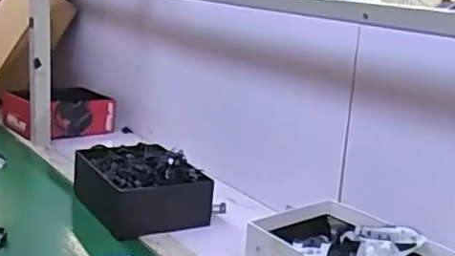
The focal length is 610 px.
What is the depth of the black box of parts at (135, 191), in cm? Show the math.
Endpoints: (73, 189), (214, 189)
Physical size ≈ 26.1 cm
Apparent size = 214 - 73 = 141 px
Depth = focal length * physical size / apparent size = 610 * 26.1 / 141 = 112.9 cm
